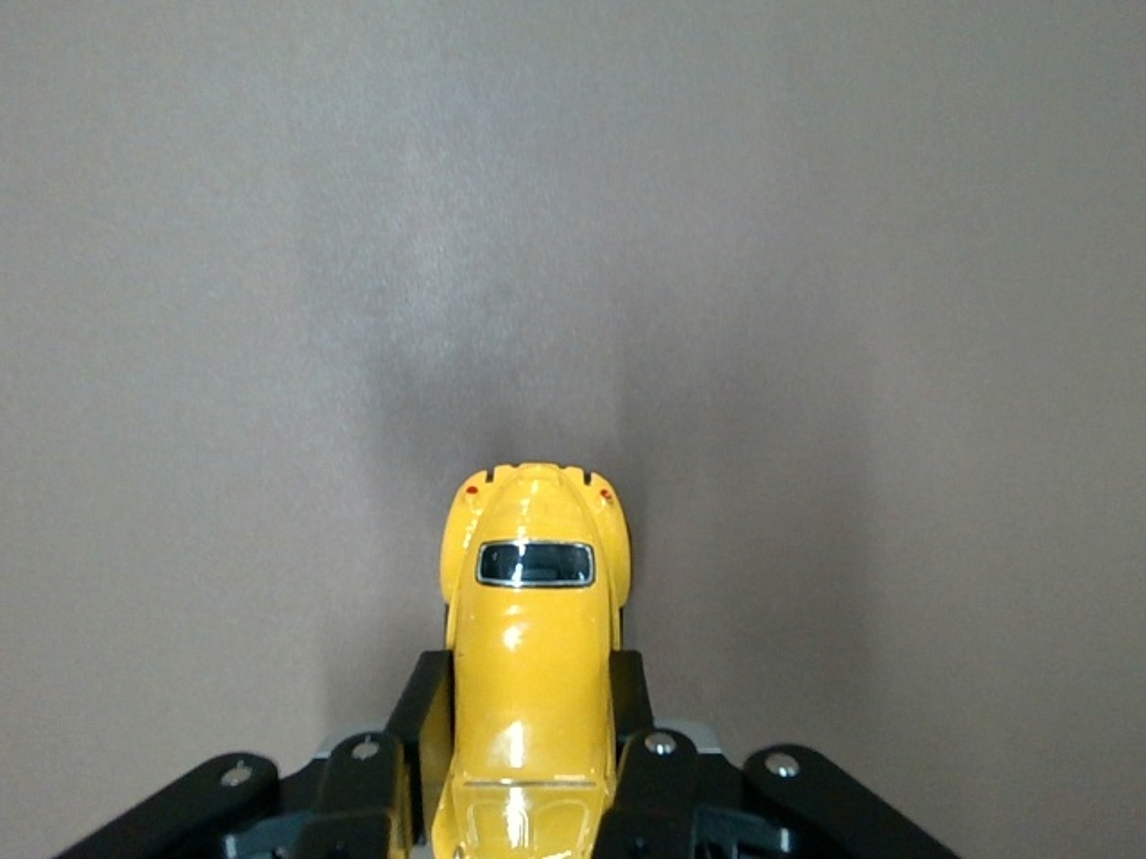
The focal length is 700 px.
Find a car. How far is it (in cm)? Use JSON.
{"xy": [534, 541], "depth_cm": 14.8}
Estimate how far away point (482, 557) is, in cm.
14.9
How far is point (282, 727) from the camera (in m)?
0.183
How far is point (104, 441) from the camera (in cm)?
17.8
